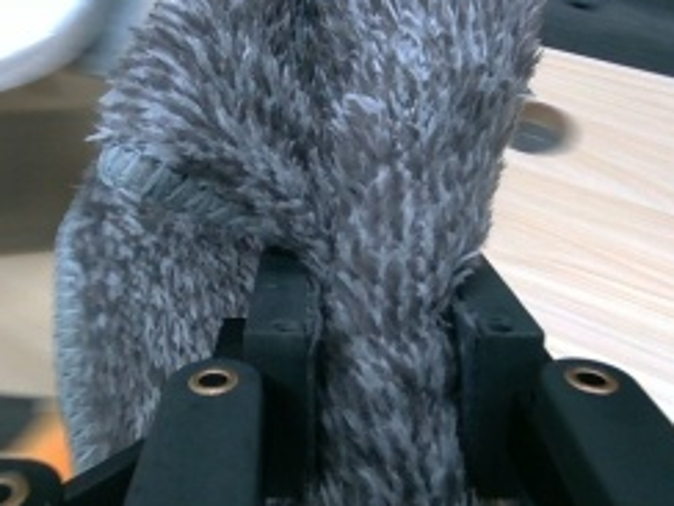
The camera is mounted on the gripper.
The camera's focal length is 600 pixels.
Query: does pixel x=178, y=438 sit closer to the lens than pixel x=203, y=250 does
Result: yes
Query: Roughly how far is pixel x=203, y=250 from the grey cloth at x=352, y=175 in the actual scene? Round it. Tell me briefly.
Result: Estimated: 3 centimetres.
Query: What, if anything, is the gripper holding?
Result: It is holding a fluffy grey cloth with a stitched edge.
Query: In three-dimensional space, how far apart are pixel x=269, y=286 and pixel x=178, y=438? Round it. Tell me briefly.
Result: Just about 3 centimetres.
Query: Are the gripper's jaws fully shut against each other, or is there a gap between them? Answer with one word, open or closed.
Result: Open
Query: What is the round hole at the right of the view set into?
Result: A light wooden surface
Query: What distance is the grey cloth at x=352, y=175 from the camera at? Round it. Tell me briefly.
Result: Around 9 centimetres.
